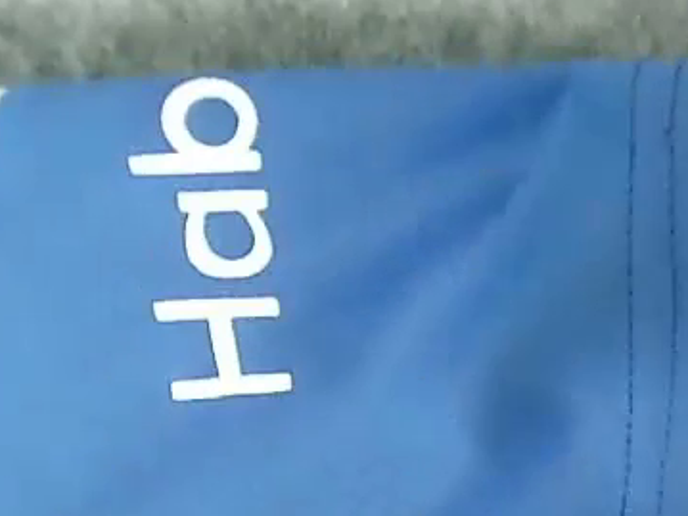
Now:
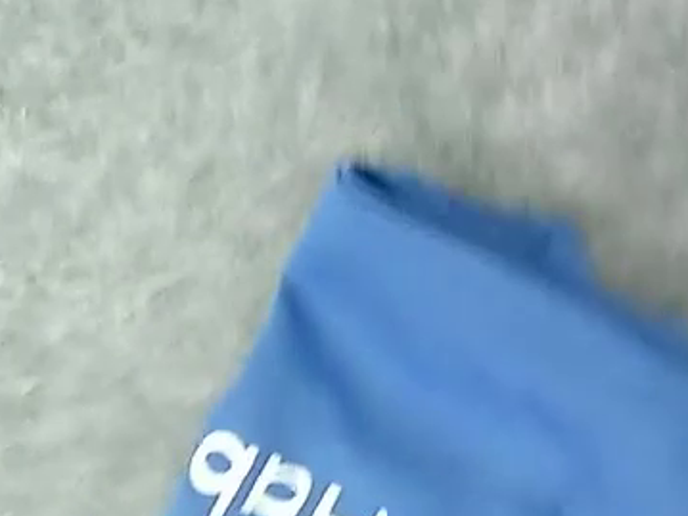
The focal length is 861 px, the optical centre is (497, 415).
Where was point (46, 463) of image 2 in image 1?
out of view
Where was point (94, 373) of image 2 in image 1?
out of view
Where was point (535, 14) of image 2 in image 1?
out of view
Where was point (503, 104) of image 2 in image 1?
out of view
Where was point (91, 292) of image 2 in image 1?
out of view
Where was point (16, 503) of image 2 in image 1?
out of view
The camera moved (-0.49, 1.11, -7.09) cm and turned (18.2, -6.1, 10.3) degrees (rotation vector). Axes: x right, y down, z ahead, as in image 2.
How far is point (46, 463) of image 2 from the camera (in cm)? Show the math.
Match in image 1: out of view, so can't triangulate
Depth by eye ≈ 23.4 cm
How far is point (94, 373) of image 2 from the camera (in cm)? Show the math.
Match in image 1: out of view, so can't triangulate
Depth by eye ≈ 22.9 cm
